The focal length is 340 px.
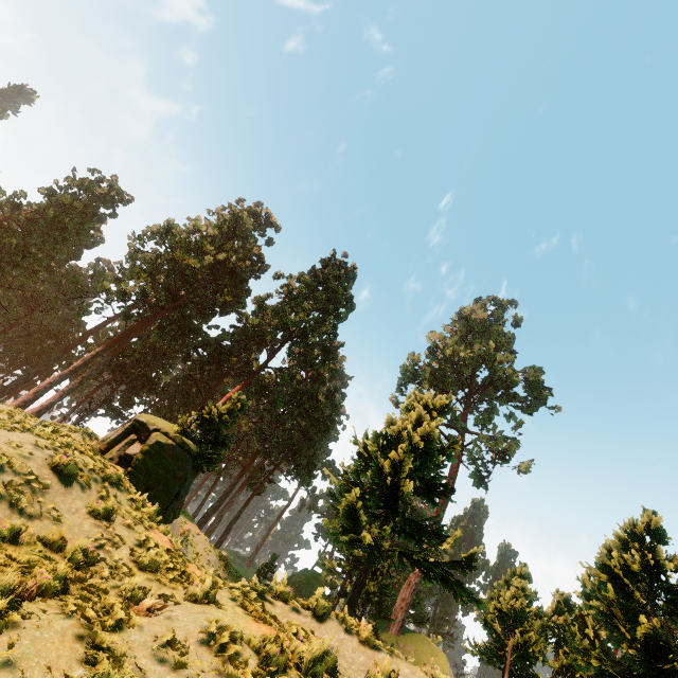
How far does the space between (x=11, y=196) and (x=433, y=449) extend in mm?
60443

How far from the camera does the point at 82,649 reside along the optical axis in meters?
4.08

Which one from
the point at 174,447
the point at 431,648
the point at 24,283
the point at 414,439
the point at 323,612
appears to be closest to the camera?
the point at 323,612

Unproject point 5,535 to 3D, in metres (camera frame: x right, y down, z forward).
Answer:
(-5.79, 3.42, 5.89)

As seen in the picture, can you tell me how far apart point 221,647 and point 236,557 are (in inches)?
2749

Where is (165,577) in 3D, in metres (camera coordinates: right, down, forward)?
(-3.72, 5.13, 7.28)

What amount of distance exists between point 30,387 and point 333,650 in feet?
245

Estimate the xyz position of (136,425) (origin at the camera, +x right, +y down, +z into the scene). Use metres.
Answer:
(-8.82, 3.75, 14.73)

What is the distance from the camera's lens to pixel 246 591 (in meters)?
8.19

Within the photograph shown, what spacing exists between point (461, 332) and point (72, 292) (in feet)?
196

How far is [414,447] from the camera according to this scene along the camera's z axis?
12.9 meters

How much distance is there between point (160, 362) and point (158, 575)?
4501cm

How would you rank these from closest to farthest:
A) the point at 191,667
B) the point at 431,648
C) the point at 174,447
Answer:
1. the point at 191,667
2. the point at 174,447
3. the point at 431,648

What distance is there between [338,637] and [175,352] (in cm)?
4759

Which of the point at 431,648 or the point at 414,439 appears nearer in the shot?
the point at 414,439

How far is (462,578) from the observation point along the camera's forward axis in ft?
232

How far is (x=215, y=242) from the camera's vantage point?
149 feet

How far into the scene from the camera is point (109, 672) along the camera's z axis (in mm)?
3936

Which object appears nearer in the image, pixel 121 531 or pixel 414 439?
pixel 121 531

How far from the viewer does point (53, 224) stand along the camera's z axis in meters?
45.0

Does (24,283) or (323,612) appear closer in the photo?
(323,612)

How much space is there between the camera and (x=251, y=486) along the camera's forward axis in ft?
135

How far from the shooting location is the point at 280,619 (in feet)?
25.2
